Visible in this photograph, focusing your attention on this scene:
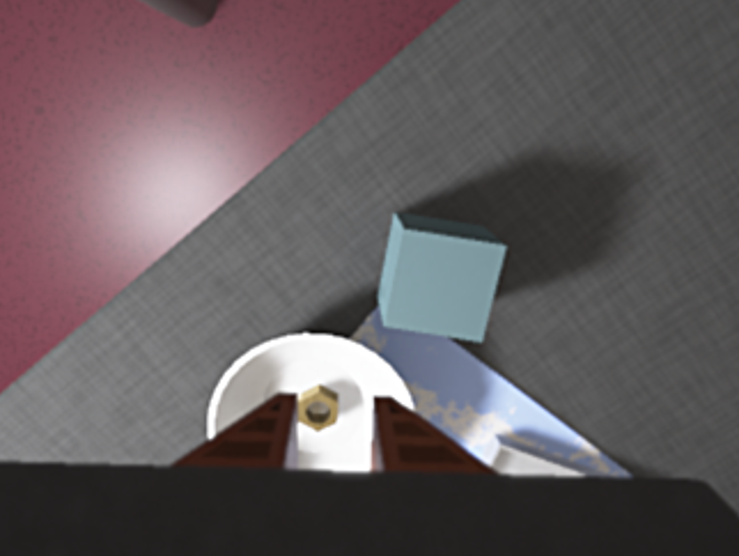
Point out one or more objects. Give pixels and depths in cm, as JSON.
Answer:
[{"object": "bowl", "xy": [304, 375], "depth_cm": 40.4}, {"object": "block", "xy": [439, 276], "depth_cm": 33.8}, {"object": "nut", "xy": [317, 419], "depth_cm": 40.5}]

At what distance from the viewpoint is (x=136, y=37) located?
47.85 inches

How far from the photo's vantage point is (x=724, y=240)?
39.9cm

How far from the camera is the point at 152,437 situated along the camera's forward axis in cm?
41.7

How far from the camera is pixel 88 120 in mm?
1251

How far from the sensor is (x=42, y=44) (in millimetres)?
1208

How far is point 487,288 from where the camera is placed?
341 millimetres

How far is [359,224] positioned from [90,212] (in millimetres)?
1102

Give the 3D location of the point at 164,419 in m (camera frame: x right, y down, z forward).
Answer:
(-0.143, 0.098, 0.413)

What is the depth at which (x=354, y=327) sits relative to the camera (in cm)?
40.2

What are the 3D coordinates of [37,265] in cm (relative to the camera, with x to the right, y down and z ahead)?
(-74.5, -2.7, 132.6)

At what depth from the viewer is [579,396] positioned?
0.423 metres
